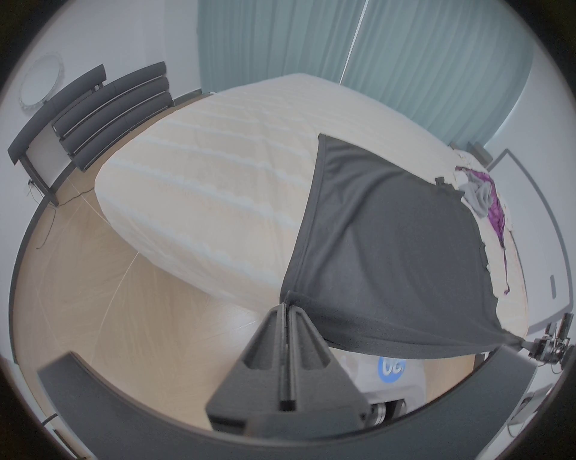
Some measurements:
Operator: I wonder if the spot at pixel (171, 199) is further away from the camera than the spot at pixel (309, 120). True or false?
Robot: False
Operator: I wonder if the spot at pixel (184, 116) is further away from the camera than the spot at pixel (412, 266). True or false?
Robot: True
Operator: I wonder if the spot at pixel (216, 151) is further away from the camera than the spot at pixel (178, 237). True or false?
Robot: True
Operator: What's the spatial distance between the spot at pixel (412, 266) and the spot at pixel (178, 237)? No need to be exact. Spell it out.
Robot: Thirty-three centimetres
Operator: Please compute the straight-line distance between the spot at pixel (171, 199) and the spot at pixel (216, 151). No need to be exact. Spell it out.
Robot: Twelve centimetres
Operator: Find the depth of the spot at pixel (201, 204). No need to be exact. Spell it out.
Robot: Nineteen centimetres
